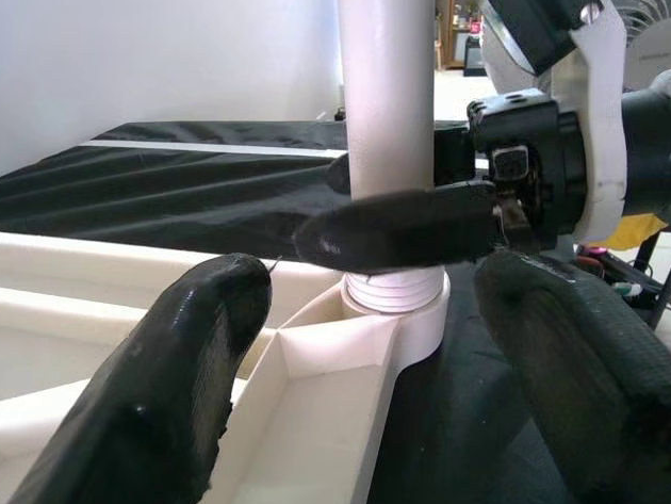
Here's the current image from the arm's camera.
Camera-to-pixel [495, 275] range? Roughly 8.9 cm.
Range to pixel [588, 88]? Roughly 13.4 cm.
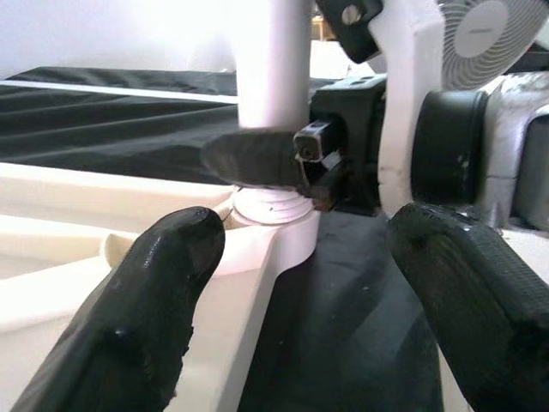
Camera-to-pixel [490, 158] range? Roughly 10.7 cm.
Range to pixel [351, 339]? Roughly 21.0 cm.
